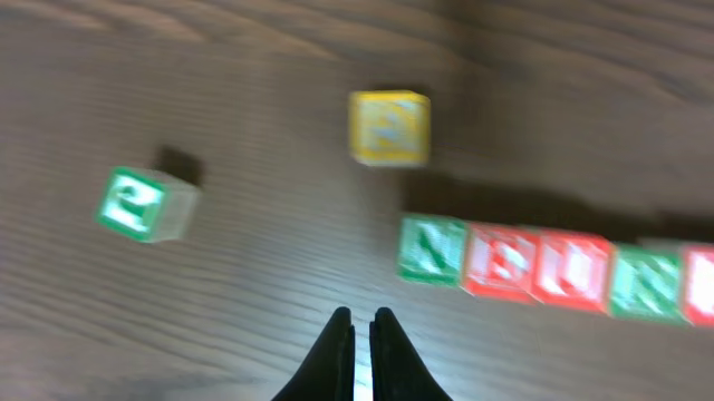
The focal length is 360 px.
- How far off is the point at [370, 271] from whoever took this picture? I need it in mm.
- 194 mm
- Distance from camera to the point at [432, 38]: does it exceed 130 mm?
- yep
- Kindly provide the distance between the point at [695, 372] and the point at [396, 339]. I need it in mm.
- 196 mm
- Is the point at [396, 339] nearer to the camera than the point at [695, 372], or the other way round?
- the point at [396, 339]
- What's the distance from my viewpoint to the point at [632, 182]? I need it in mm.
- 182 mm
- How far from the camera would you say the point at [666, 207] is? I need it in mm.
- 180 mm
